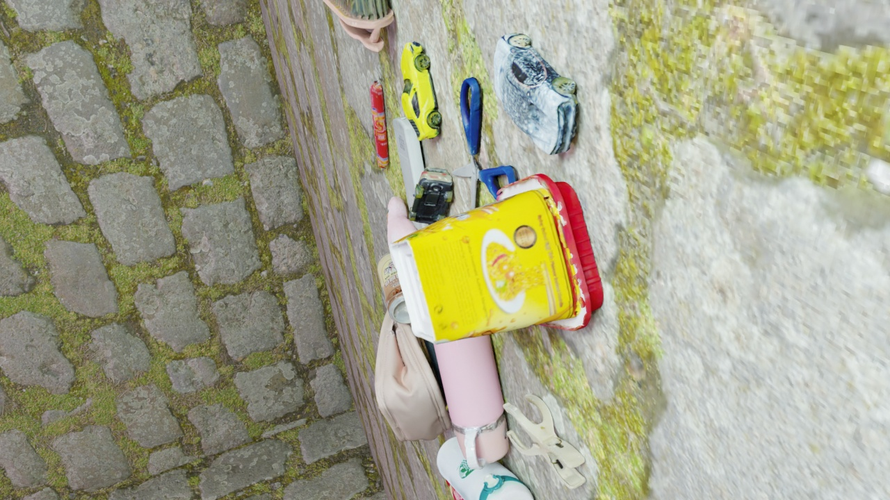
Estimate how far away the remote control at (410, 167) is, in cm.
81.4
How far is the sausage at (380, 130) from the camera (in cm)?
94.1
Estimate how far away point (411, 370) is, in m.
1.00
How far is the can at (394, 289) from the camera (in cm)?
98.8
